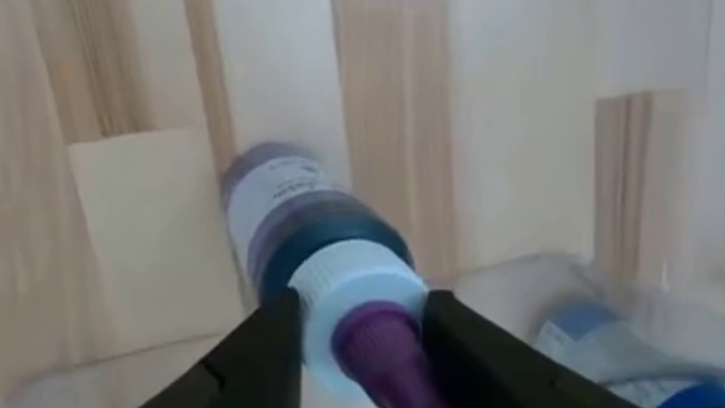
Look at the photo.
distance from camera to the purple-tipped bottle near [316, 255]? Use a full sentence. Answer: The purple-tipped bottle near [316, 255] is at a depth of 0.110 metres.
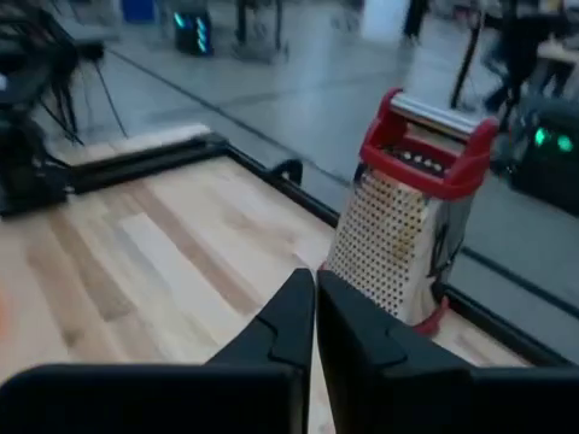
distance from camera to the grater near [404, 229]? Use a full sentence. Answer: The grater near [404, 229] is at a depth of 0.391 metres.
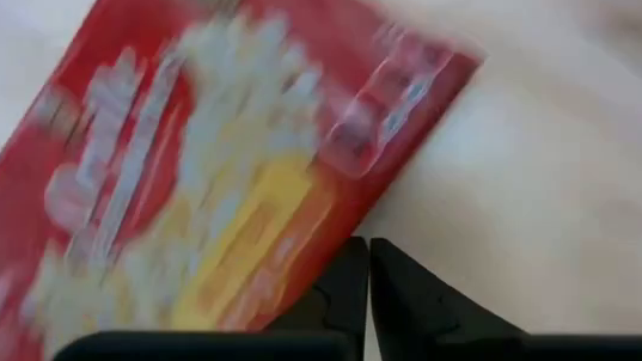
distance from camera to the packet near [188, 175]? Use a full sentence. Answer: The packet near [188, 175] is at a depth of 0.107 metres.
